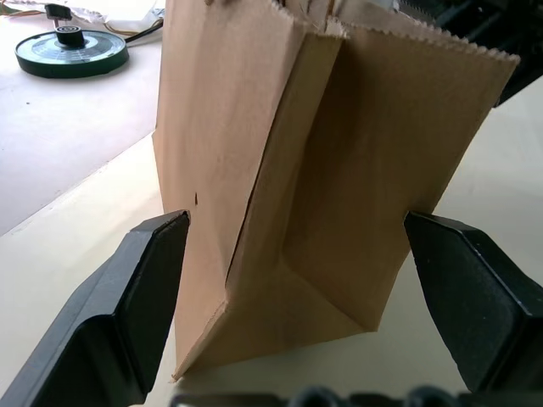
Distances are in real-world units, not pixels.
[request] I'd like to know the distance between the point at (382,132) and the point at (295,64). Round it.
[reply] Around 3 centimetres
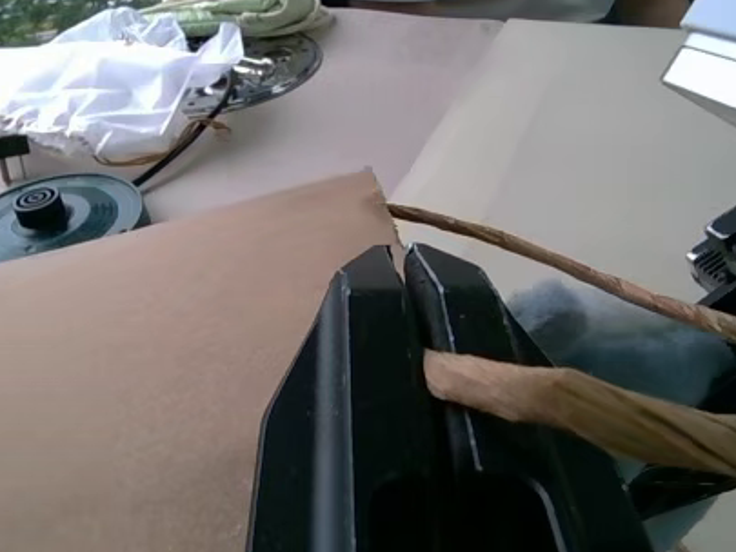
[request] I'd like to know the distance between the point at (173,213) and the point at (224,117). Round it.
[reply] Around 13 centimetres
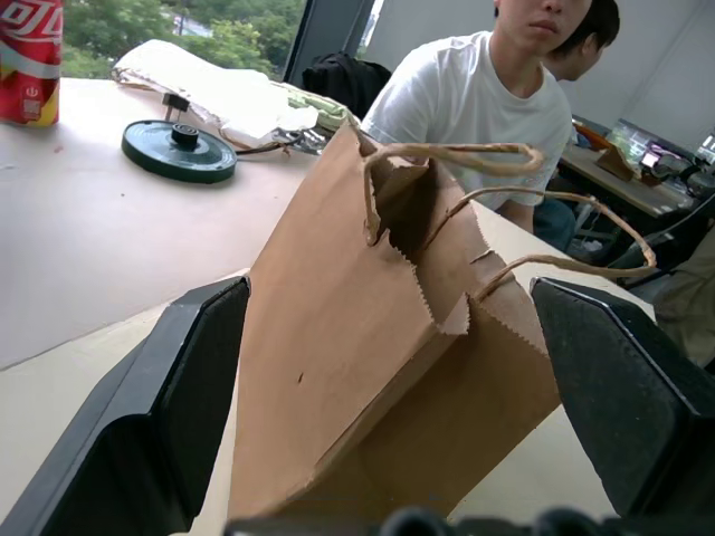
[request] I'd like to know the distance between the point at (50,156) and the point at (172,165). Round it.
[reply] Around 10 centimetres
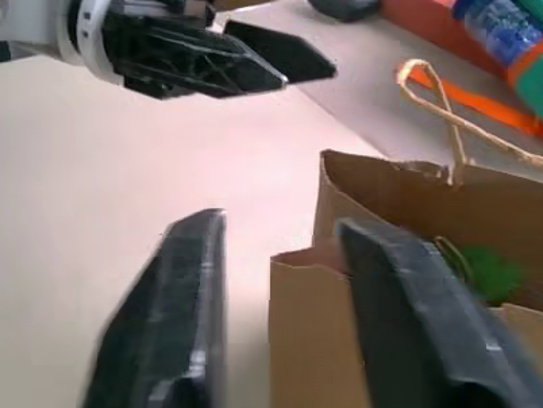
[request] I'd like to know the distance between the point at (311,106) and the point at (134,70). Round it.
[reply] Around 30 centimetres
